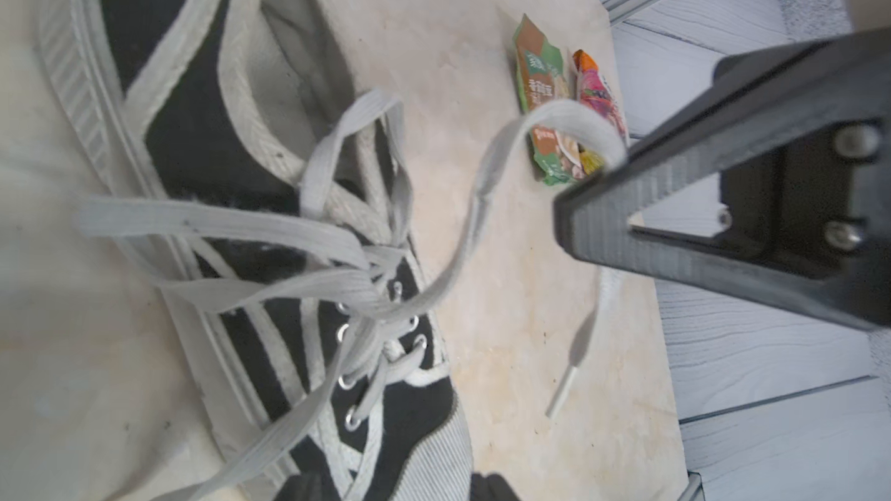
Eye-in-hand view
Input: What is the projected distance from the fingertips to the shoe at (242, 153) along the approach direction? A rough figure will do. Reply in plain English.
Output: Approx. 42 millimetres.
Input: The gripper tips — how far from the green packet? A rough figure will do. Reply in plain English.
Output: 395 millimetres, roughly.
Input: The gripper needs to line up with the shoe at (242, 153); what side-to-side move does that take? A rough figure will do. Reply in plain English.
Output: 36 millimetres left.
Input: In the wrist camera, up or down from the end effector centerline, how far is the shoe at (242, 153)? A rough figure will do. Reply in plain English.
Output: I'd say 60 millimetres up.
